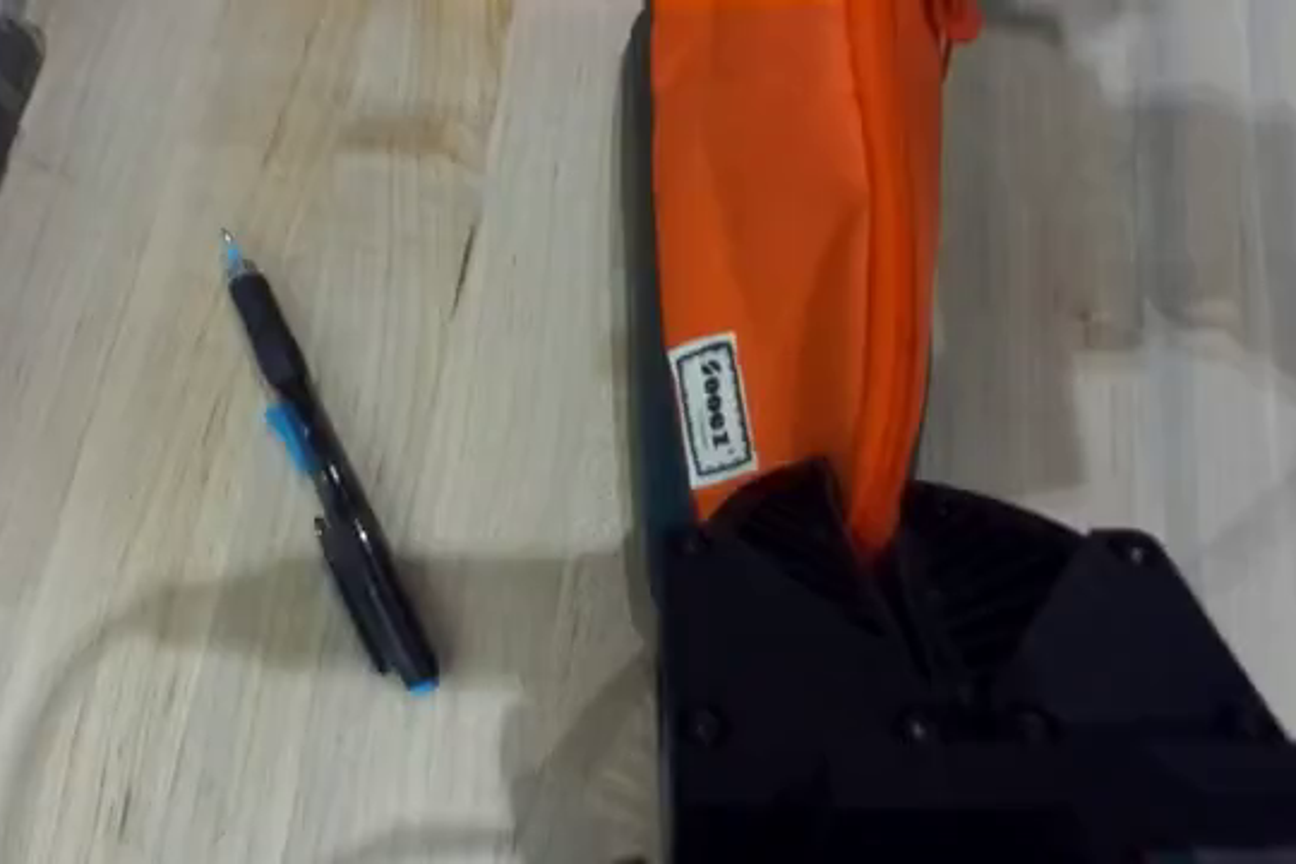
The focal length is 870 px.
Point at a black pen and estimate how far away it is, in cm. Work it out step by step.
Location: (354, 543)
Opposite edges: (225, 231), (414, 693)
Span in pixels = √((414 - 225)² + (693 - 231)²) = 499 px
Real span ≈ 14.7 cm
Distance = focal length × real span / span in pixels = 870 × 14.7 / 499 = 25.6 cm
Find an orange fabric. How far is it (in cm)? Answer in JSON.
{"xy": [798, 82], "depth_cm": 19.9}
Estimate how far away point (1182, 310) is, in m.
0.31
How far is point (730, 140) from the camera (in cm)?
20.8
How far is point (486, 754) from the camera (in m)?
0.23
